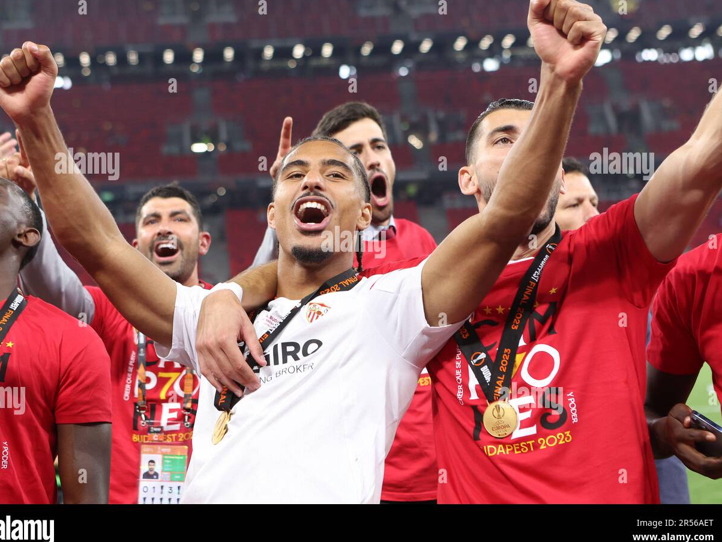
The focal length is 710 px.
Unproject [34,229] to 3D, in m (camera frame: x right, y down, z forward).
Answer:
(-1.47, -0.19, 3.20)

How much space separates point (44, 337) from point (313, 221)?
129cm

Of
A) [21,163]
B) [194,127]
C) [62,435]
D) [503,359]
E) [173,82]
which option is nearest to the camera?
[503,359]

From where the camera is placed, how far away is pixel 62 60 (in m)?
22.4

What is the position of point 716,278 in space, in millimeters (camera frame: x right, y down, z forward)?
(1110, 23, 2244)

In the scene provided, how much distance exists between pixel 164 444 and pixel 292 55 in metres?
22.1

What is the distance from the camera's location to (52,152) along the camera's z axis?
83.6 inches

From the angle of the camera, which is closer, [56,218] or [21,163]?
[56,218]

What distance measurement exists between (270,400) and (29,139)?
1.05 metres

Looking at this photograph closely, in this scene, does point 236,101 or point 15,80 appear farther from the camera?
point 236,101

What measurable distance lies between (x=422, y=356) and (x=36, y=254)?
214cm

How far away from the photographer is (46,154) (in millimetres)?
2123

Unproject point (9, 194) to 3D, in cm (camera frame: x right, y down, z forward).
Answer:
(-155, -34, 315)

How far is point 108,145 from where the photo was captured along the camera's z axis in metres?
21.4

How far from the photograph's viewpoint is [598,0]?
2322 centimetres

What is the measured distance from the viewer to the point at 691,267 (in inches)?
91.9

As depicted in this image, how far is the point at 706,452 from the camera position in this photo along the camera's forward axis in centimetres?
201

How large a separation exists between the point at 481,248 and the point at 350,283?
0.55 m

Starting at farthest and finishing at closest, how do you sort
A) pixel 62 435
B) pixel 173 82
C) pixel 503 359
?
1. pixel 173 82
2. pixel 62 435
3. pixel 503 359

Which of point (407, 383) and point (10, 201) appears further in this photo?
point (10, 201)

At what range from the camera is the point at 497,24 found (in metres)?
23.2

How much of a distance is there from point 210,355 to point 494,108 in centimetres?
121
